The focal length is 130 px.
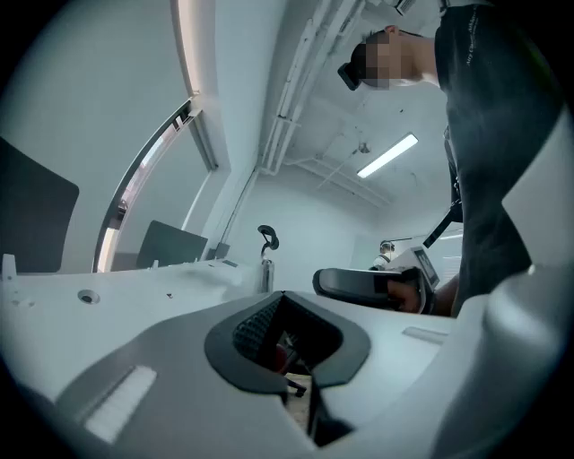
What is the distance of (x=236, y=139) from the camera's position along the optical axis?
112.2 centimetres

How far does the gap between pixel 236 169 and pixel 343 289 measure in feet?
5.583

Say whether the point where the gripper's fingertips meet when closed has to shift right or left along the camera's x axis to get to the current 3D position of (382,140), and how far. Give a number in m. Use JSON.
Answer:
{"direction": "right", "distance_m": 1.630}

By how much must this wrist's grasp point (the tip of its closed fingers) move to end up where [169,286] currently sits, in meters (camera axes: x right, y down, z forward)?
(-0.513, 0.212, 0.351)

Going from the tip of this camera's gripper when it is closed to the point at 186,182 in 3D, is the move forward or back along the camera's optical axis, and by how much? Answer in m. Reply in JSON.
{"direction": "forward", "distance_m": 0.809}

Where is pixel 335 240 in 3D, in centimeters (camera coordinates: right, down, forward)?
(122.2, 33.8, 309.3)

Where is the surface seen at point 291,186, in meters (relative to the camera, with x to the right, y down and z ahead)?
(0.153, -0.942, 3.126)

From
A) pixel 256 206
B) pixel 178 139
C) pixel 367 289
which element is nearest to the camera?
pixel 367 289

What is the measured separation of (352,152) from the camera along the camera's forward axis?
2159 mm

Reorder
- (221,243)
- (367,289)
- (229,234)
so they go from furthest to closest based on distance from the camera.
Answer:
(229,234)
(221,243)
(367,289)

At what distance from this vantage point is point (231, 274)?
4.089 feet

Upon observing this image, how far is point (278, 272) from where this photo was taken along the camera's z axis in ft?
8.702

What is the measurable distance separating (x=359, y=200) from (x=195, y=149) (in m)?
3.882

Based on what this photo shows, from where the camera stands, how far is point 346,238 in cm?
317.1

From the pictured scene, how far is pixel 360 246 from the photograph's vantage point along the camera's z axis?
317.2cm

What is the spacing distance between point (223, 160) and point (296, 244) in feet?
6.962

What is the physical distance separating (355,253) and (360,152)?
230.4 centimetres

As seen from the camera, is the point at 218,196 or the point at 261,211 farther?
the point at 261,211

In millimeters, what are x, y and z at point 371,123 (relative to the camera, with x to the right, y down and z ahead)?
(1335, -1586, 1554)

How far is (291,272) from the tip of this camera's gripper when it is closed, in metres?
2.759

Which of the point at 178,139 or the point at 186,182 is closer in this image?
the point at 178,139

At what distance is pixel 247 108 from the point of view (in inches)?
39.30

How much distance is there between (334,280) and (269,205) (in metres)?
2.839

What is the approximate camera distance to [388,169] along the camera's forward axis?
2.138m

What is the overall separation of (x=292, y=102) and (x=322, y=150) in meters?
1.192

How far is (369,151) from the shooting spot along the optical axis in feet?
6.440

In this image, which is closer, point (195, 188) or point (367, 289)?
point (367, 289)
